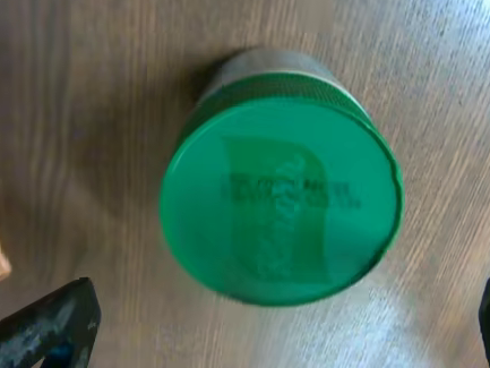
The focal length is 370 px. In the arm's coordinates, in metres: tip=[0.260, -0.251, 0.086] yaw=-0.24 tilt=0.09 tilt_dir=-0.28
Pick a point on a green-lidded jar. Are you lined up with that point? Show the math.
Green-lidded jar: at (280, 203)
Going straight down, the gripper lands at: (288, 265)
Error right in the image ≈ -0.002 m
Error up in the image ≈ 0.021 m
Image right, in the arm's axes = (cos(yaw), sin(yaw)) = (cos(-0.24), sin(-0.24)) = (0.971, -0.238)
Image up, in the arm's axes = (-sin(yaw), cos(yaw)) = (0.238, 0.971)
Move = error right × image right + error up × image up = -0.002 × (0.971, -0.238) + 0.021 × (0.238, 0.971) = (0.003, 0.021) m
Target = tip + move = (0.260, -0.251) + (0.003, 0.021) = (0.263, -0.230) m
Distance to move = √(0.003² + 0.021²) = 0.021 m
Lined up (within 0.02 m)? 0.021 ≥ 0.02, so no
